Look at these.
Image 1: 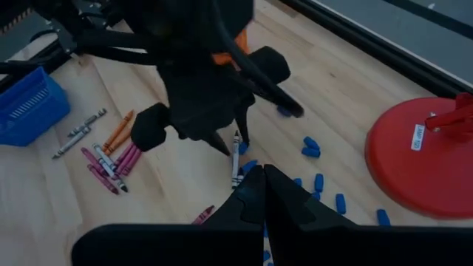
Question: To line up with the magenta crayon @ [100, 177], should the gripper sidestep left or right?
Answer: left

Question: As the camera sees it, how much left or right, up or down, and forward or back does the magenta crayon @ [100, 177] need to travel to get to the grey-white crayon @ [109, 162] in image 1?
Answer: 10 millimetres to the right; 26 millimetres up; 7 millimetres forward

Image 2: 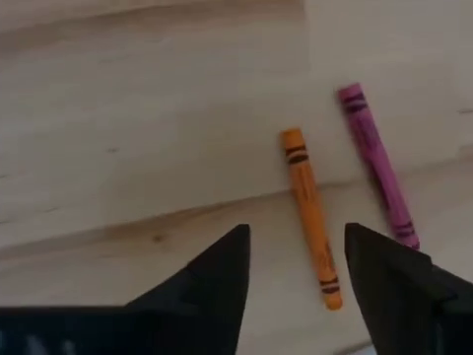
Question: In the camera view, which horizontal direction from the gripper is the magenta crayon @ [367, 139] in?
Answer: right

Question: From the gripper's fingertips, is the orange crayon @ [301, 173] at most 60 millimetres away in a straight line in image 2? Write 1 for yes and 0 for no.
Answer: 1

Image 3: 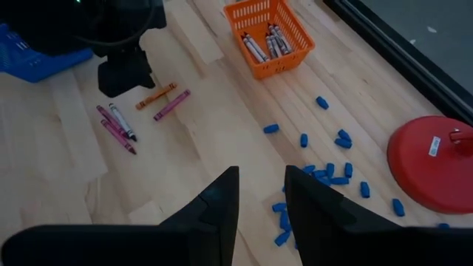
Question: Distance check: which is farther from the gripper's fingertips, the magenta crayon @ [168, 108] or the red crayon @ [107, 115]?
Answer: the red crayon

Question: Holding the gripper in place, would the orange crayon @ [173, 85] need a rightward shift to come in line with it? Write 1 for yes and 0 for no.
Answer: 1

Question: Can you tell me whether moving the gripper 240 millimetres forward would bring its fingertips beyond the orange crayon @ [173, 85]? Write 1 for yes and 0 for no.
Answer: 0

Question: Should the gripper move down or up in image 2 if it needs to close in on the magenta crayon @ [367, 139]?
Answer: up

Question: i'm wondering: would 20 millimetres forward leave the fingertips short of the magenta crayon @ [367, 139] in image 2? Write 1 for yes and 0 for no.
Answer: 1

